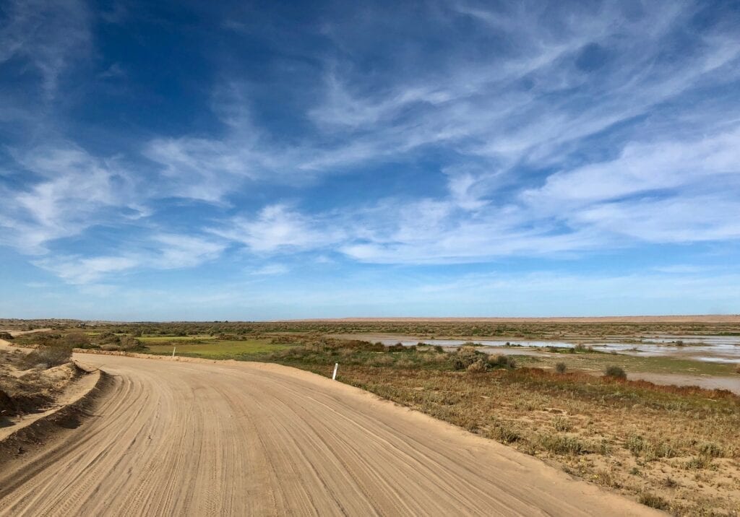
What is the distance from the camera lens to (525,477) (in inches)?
340

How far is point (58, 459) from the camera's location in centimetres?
860

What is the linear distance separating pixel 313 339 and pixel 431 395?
52169 millimetres

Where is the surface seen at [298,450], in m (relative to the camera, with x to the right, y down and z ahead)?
(-1.59, 4.23, 9.69)

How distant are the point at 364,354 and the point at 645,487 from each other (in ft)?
119

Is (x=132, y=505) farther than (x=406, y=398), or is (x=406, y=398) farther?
(x=406, y=398)

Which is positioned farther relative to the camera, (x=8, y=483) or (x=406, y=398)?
(x=406, y=398)

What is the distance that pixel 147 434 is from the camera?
10.9 metres

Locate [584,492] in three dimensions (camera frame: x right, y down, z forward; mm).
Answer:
(3879, 4245, 7953)

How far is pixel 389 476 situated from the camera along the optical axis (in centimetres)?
820

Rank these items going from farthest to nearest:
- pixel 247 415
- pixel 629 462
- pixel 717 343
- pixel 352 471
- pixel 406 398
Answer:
pixel 717 343 → pixel 406 398 → pixel 247 415 → pixel 629 462 → pixel 352 471

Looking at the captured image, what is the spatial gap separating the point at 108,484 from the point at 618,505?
8507mm

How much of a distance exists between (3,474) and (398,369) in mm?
27188

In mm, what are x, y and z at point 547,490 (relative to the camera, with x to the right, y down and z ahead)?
(3215, 4210, 7961)

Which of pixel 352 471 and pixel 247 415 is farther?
pixel 247 415

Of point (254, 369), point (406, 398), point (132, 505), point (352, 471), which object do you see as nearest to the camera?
point (132, 505)

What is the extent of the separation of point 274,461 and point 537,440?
7.21 meters

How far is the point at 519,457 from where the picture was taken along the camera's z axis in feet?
33.0

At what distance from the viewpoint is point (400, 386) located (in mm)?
23062

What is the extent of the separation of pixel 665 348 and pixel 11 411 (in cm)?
6533

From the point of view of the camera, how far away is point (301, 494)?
281 inches

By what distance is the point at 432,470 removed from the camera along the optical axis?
877 cm

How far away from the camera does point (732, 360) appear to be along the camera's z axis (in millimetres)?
41875
